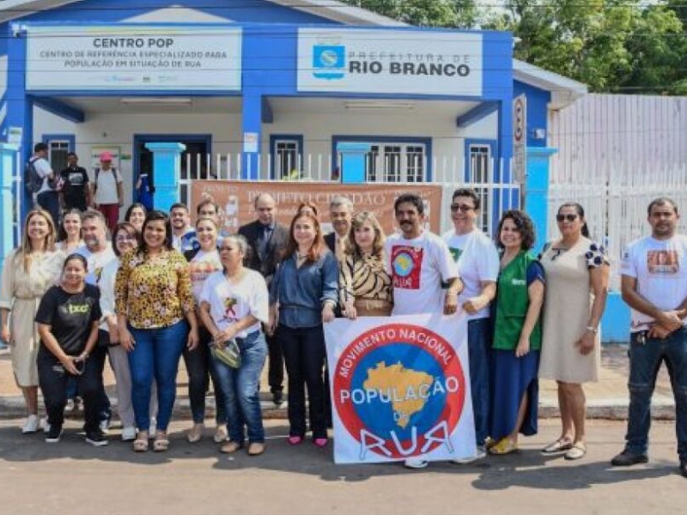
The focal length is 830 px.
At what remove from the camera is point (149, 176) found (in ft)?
51.7

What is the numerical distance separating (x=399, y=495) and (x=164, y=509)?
1411mm

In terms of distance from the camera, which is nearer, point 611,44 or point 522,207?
point 522,207

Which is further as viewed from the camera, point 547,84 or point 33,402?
point 547,84

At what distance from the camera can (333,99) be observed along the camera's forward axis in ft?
46.3

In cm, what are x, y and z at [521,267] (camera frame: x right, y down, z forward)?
(121, 7, 570)

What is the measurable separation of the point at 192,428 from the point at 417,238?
7.44 ft

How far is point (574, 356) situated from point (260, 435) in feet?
7.38

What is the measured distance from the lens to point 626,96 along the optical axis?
64.3 ft

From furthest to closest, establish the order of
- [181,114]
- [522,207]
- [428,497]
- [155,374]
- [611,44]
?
[611,44] > [181,114] > [522,207] > [155,374] > [428,497]

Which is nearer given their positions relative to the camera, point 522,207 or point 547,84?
point 522,207

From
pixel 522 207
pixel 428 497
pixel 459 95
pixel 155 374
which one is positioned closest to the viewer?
pixel 428 497

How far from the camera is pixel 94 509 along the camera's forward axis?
474 cm

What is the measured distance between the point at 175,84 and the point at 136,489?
30.3ft

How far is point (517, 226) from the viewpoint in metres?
5.67

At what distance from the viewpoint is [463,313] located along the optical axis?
5.76 meters

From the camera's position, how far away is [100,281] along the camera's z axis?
20.1ft

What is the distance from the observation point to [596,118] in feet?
63.3

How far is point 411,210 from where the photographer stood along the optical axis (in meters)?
5.71

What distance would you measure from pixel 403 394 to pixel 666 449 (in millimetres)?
2056

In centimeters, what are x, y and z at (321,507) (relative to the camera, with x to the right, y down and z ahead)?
(-13, 146, 485)

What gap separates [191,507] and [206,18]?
13010mm

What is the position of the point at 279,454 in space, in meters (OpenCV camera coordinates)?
(-0.46, 1.40, 5.90)
